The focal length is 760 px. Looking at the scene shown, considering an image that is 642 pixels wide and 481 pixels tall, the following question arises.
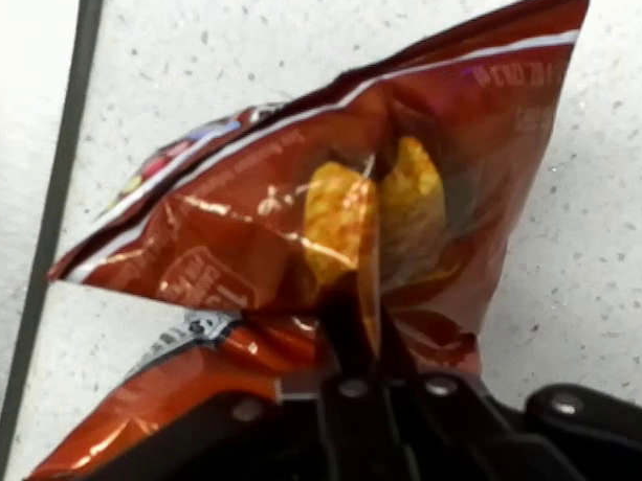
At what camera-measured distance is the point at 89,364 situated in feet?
0.905

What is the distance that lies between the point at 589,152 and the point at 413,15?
2.79 inches

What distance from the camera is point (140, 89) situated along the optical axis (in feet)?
0.835

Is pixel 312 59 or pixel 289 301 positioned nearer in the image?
pixel 289 301

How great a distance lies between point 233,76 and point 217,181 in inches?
4.42

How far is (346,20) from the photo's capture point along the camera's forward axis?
0.821 feet

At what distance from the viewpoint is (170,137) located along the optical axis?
25.8cm

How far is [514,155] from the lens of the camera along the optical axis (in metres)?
0.163

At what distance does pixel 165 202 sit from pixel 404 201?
0.048 m

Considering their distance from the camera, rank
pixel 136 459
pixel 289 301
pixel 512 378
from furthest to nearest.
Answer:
pixel 512 378
pixel 289 301
pixel 136 459

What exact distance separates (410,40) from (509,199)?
3.87 inches

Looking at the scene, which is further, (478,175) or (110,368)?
(110,368)

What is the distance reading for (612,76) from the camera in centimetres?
25.3

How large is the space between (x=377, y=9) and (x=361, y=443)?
0.177 metres

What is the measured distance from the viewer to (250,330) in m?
0.162

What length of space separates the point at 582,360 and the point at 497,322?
0.101 feet

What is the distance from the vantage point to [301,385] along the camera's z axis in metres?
0.129

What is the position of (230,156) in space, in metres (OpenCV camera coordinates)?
(-0.018, -0.017, 0.152)

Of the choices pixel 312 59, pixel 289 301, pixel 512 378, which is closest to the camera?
pixel 289 301

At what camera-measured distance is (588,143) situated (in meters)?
0.257

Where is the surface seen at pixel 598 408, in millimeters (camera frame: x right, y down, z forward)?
(42, 26, 123)

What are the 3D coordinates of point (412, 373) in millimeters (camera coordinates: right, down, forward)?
(15, 23, 135)
